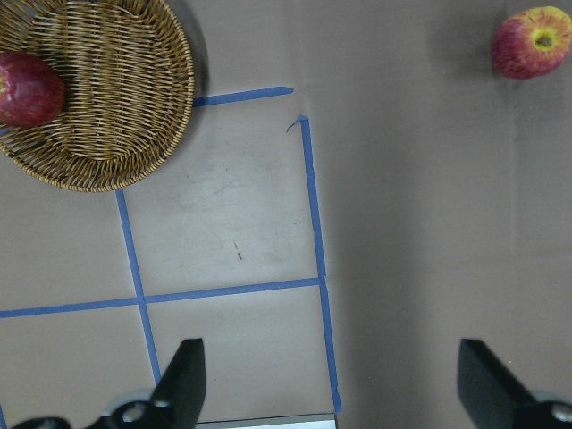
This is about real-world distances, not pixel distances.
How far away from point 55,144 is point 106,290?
0.188m

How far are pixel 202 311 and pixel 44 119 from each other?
28.3 cm

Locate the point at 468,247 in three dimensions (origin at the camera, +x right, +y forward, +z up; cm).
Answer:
(21.2, 50.6, -4.0)

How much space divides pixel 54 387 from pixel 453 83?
637 mm

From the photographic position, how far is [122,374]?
1.814ft

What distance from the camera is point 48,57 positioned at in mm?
463

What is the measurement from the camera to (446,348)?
530 millimetres

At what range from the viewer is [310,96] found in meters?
0.470

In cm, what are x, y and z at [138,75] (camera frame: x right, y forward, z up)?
(-17.3, 46.4, 15.4)

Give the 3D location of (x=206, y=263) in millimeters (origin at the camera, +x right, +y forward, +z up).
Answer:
(-108, 514, -61)

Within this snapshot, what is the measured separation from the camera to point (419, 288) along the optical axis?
514mm

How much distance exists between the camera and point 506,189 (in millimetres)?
490

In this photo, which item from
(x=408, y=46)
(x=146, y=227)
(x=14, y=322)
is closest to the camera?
(x=408, y=46)

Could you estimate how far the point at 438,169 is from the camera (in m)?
0.485

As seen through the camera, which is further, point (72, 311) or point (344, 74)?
point (72, 311)

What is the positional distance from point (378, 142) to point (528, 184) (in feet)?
0.606

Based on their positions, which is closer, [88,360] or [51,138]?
[51,138]

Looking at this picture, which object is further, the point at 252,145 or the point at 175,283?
the point at 175,283

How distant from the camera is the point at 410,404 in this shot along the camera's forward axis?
0.549 meters

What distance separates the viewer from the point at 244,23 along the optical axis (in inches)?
17.92

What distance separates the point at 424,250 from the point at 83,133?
42.3 centimetres

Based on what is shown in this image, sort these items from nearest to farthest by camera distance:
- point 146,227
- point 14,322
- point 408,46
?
point 408,46
point 146,227
point 14,322

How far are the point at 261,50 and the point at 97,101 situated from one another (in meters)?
0.193
